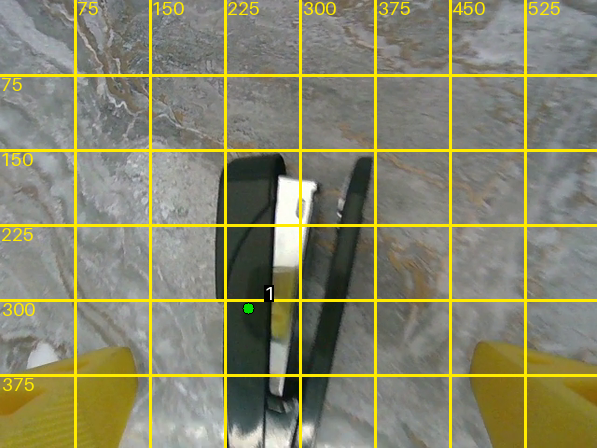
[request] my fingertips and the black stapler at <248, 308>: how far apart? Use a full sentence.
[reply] Distance from the claw tips to the black stapler at <248, 308> is estimated at 5.9cm.
